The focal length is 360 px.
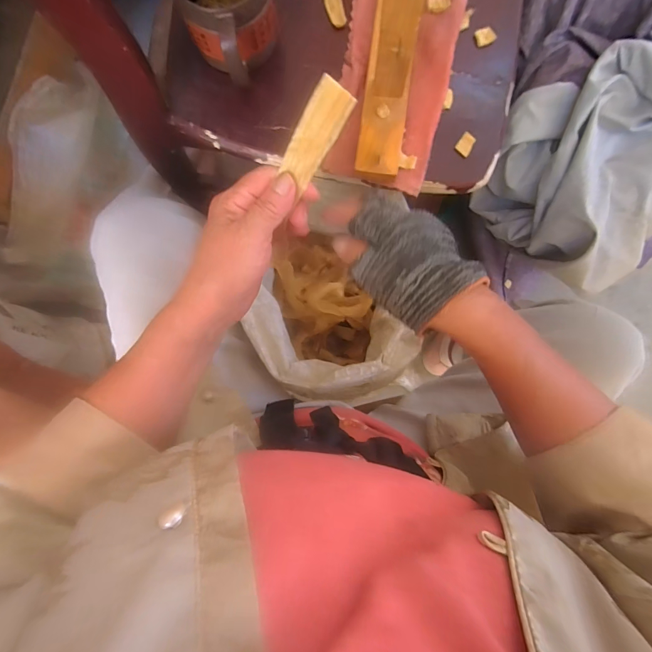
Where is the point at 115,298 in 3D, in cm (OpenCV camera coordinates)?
(-23.8, -3.2, 40.6)

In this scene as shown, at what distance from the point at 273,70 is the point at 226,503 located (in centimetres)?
44.6

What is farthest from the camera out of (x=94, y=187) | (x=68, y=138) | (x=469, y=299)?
(x=94, y=187)

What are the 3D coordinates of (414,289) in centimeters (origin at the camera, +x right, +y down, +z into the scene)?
(6.0, -2.4, 24.3)

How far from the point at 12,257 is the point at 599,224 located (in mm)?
981

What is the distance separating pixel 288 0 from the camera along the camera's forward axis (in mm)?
407

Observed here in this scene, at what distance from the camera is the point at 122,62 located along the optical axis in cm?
32.5

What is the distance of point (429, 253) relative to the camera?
0.24 meters

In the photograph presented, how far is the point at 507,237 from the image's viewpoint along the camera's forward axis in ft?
1.96

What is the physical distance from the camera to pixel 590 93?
45.3 cm

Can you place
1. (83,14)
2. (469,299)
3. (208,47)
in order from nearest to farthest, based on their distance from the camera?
(469,299)
(83,14)
(208,47)

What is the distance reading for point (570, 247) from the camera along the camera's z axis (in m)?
0.53

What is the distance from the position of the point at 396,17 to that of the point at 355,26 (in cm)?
14.4

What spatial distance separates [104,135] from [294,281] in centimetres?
47.8

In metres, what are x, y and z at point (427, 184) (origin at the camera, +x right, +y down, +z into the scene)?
(0.113, -0.159, 0.402)

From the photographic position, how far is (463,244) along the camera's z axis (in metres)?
0.81

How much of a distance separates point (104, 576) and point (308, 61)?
1.606ft

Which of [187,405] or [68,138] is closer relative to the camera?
[187,405]

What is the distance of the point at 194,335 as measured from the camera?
0.851 ft

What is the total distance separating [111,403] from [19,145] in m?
0.62

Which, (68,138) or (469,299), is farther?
(68,138)

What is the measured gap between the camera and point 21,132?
0.60m

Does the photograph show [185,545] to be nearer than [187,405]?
Yes
